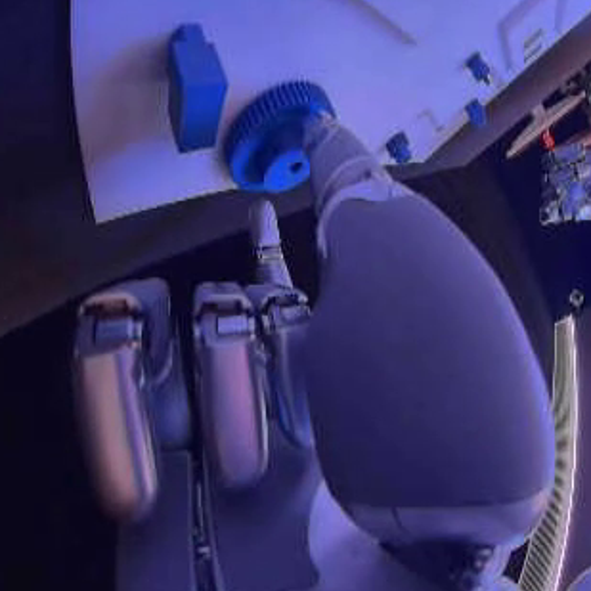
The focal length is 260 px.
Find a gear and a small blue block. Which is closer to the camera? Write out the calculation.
Gear: at (278, 132), depth ~ 11.0 cm
Small blue block: at (196, 85), depth ~ 5.3 cm
Compare the depths: 5.3 < 11.0
Closer to the camera: small blue block
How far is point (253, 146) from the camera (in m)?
0.11
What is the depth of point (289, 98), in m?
0.10
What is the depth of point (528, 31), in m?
0.14
